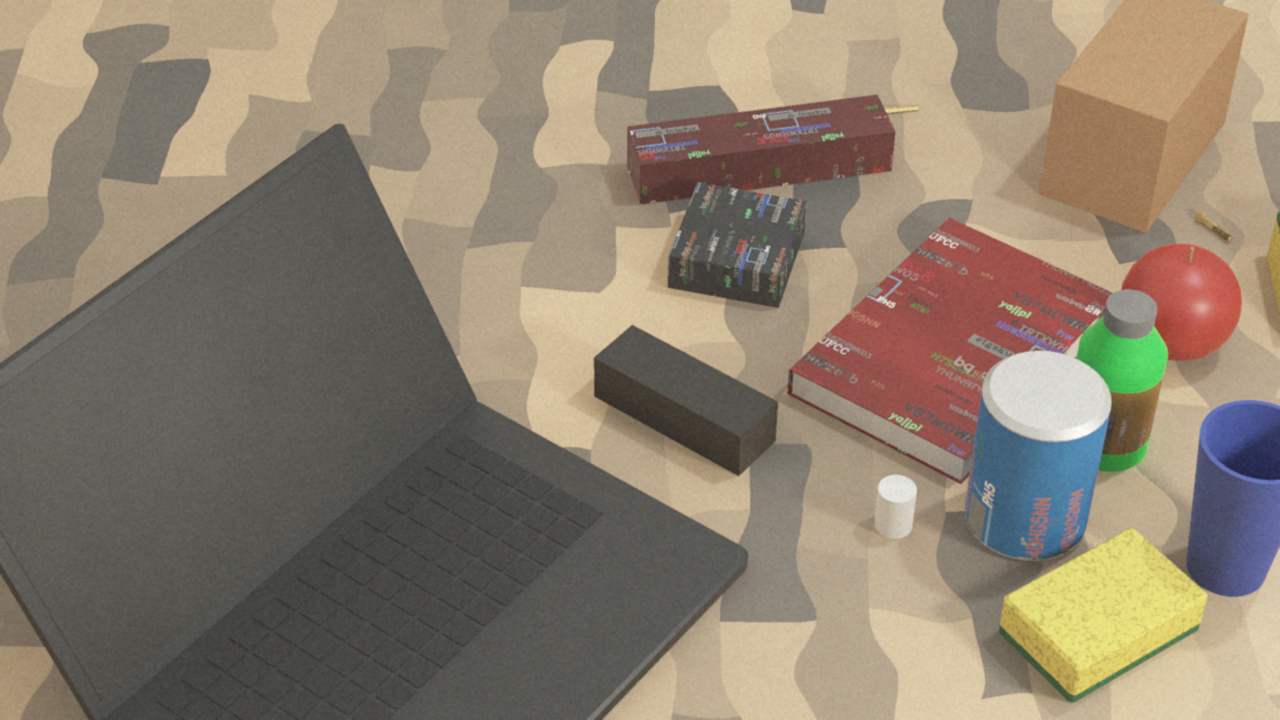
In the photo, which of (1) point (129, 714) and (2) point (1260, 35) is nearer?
(1) point (129, 714)

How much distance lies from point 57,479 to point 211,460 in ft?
0.327

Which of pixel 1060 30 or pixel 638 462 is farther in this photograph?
pixel 1060 30

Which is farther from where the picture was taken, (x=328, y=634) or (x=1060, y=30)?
(x=1060, y=30)

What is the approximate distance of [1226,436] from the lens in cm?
132.7

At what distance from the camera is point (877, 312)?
149.7 centimetres

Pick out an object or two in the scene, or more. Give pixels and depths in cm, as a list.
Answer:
- cup (1235, 501): 128.6 cm

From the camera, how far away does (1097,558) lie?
132.8cm

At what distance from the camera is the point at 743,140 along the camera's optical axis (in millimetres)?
1606

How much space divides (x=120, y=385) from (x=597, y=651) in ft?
1.005

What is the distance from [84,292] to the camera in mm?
1543

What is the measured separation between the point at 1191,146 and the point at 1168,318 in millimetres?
211

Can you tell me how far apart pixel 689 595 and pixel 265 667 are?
0.809 feet

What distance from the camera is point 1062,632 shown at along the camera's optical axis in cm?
128.7

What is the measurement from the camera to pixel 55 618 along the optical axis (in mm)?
1242

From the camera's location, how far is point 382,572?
134.5cm

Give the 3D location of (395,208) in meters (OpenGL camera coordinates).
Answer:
(-0.172, 0.107, -1.609)

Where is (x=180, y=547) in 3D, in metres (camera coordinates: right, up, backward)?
(-0.261, -0.106, -1.298)
